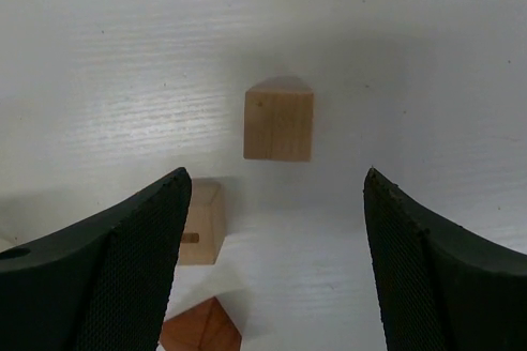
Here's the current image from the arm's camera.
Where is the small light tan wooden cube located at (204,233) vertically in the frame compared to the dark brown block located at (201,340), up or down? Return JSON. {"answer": "up"}
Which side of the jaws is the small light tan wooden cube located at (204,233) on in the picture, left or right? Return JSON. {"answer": "left"}
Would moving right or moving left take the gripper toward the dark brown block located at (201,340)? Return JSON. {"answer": "left"}
